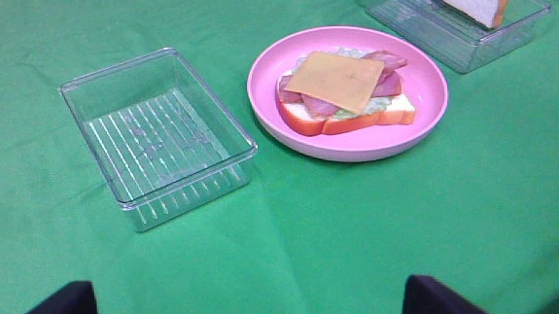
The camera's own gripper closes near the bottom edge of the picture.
The sandwich at <345, 90> lies roughly 17 in from the fingertips.
